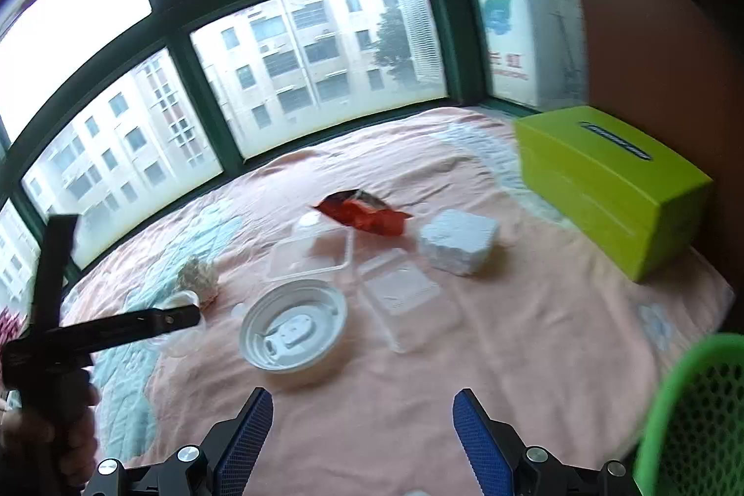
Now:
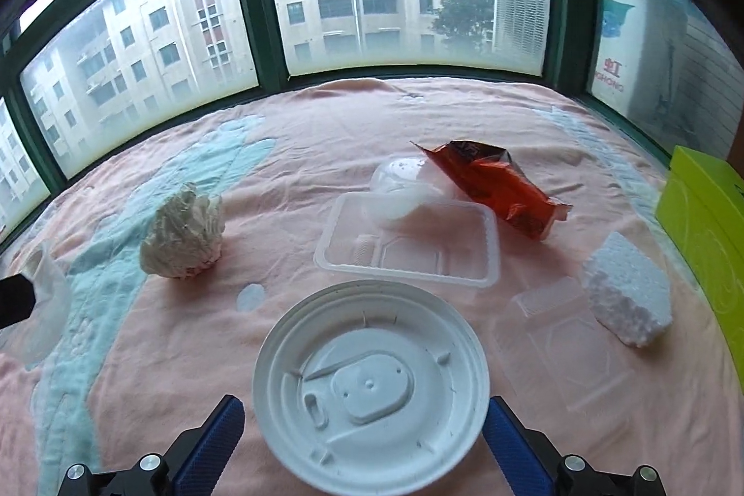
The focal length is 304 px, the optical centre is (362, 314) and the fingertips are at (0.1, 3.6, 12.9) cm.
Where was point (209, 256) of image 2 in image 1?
[212, 293]
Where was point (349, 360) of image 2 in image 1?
[285, 322]
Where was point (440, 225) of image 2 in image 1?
[332, 245]
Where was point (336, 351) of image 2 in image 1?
[279, 320]
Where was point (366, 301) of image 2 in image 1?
[291, 294]
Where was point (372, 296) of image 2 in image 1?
[293, 290]
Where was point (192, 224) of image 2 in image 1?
[199, 276]
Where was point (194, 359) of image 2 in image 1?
[210, 346]
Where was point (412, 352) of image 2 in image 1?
[316, 311]
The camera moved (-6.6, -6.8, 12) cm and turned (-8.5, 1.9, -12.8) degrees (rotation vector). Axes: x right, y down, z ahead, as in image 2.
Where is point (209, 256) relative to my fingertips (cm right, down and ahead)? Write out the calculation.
Match in image 1: (212, 293)
Lens distortion: too large to triangulate
Depth ≈ 17.0 cm
Right of the camera ≈ -9.6 cm
Down from the camera ≈ -3.6 cm
Offset = (right, down, depth) - fingertips = (-9.6, -3.6, 17.0) - (0.1, 3.6, 12.9) = (-9.7, -7.2, 4.1) cm
Between the fingers? no
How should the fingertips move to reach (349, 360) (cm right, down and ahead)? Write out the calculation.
Match in image 1: (285, 322)
Lens distortion: small
With the camera's turn undone = (285, 322) rotated by (8.5, -1.9, 12.8) degrees = (279, 258)
Disparity in y = 258 - 360 = -102 px
Pixels from centre = 258 - 314 = -56 px
Depth = (focal length × move down - pixels from centre × move ahead) / disparity = (304 × (-6.8) - (-56) × 12) / (-102) = (-2067.2 - (-672)) / (-102) = -1395.2 / (-102) = 13.7 cm
Right of the camera = (x - centre x) × depth / focal length = (349 - 362) × 13.7 / 304 = -0.6 cm
Down from the camera = (y - centre y) × depth / focal length = (360 - 314) × 13.7 / 304 = 2.1 cm
Offset = (right, down, depth) - fingertips = (-0.6, 2.1, 13.7) - (0.1, 3.6, 12.9) = (-0.7, -1.5, 0.8) cm
Between the fingers? maybe
